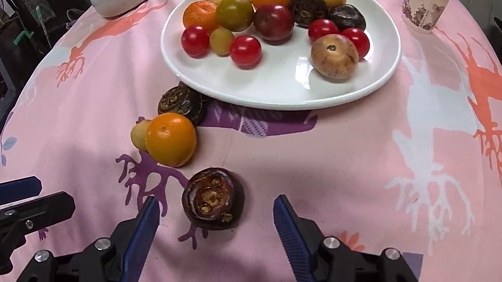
Is the dark purple-brown fruit seen at (213, 196) skinnier than 2.5 centimeters?
A: Yes
B: No
B
in the photo, does the dark brown round fruit seen at (307, 7) have to go down or up to get to the plate seen at (285, 80)?
A: up
B: down
B
With respect to the dark brown round fruit seen at (307, 7), is the dark purple-brown fruit seen at (213, 196) on the right or the left as seen in the photo?
A: left
B: right
A
Determine whether the dark purple-brown fruit seen at (213, 196) is down or up from the plate seen at (285, 80) in the image.
A: up
B: down
B
